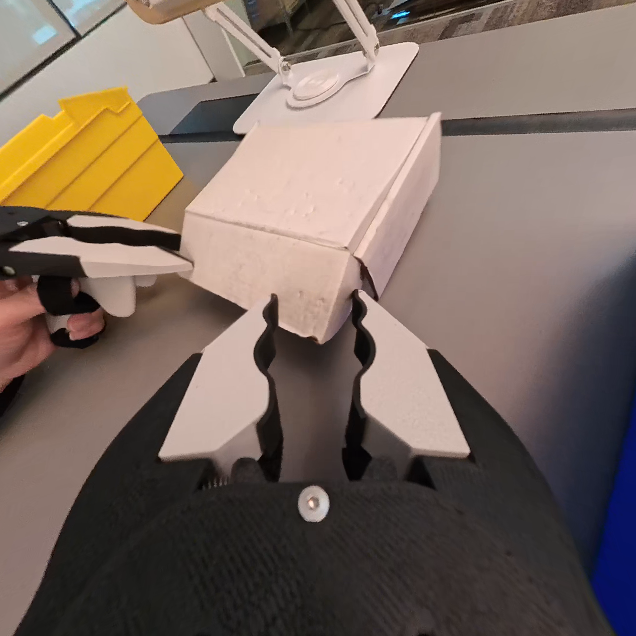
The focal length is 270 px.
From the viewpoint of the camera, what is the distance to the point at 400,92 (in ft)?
0.969

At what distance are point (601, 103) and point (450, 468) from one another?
0.992ft

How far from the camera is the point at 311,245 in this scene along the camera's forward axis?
0.142m

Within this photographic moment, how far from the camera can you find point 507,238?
0.176m

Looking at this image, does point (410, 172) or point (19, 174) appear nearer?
point (410, 172)

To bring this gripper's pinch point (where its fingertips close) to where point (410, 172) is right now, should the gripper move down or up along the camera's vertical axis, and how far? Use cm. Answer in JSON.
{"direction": "up", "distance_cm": 6.8}

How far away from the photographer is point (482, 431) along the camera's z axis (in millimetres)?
67

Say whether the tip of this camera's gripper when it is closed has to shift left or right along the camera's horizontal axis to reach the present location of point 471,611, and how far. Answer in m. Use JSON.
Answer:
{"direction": "right", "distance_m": 0.024}

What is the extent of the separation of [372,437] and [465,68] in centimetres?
38.1

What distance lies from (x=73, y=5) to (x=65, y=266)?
331.2cm

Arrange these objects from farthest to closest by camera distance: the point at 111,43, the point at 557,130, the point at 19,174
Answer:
1. the point at 111,43
2. the point at 19,174
3. the point at 557,130

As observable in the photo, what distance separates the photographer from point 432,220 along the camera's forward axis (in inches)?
8.00

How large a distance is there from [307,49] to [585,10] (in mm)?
2026

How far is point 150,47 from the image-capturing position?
7.687ft

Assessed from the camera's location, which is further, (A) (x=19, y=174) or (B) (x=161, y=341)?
(A) (x=19, y=174)

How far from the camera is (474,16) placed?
5.669 feet

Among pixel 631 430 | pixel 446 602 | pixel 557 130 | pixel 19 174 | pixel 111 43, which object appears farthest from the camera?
pixel 111 43

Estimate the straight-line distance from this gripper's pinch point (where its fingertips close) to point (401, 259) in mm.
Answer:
81

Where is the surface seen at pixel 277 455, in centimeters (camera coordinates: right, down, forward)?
(-2.4, 8.3, 16.1)

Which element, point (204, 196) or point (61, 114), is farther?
point (61, 114)

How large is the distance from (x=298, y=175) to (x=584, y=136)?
0.686 ft

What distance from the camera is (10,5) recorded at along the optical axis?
174.8cm

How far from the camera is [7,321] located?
7.56 inches

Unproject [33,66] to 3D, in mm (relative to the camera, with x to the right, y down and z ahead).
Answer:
(-2010, -1774, 1884)

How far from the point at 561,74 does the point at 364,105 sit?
17.5cm

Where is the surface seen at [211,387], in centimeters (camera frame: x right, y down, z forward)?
(-3.2, 2.1, 7.9)

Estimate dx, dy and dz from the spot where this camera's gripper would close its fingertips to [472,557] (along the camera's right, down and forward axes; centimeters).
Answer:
(2.7, 5.2, -11.0)
